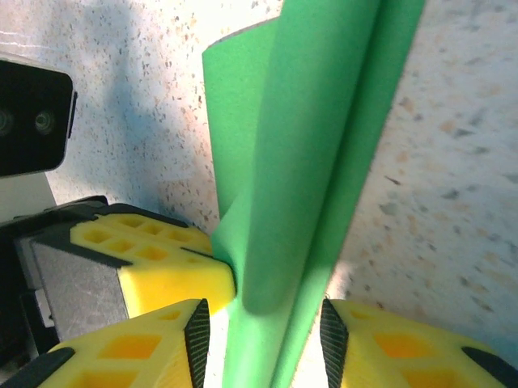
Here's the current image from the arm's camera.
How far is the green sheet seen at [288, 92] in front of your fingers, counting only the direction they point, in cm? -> About 1.3 cm.
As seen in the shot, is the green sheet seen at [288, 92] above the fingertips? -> Yes.
